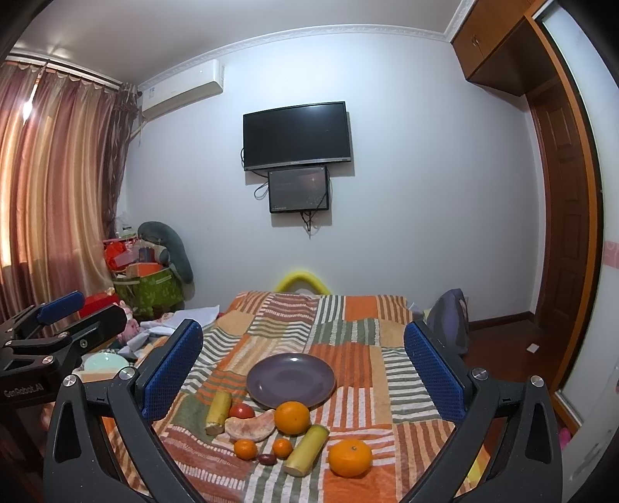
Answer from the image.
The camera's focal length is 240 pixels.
Input: what depth is the point at column 440, row 328 at
I need it in metres.
Output: The range from the camera to the point at column 440, row 328 is 1.32 meters.
Input: Is the point at column 358, row 428 at less than 0.7 meters from the camera?
Output: yes
Input: Looking at this photo, what's the depth of the point at column 464, row 279 in metres?
Output: The point at column 464, row 279 sits 1.47 meters from the camera.
Input: Which one is closer to the lens, the point at column 224, row 373 or the point at column 257, row 224, in this image?
Output: Out of the point at column 224, row 373 and the point at column 257, row 224, closest to the camera is the point at column 224, row 373.
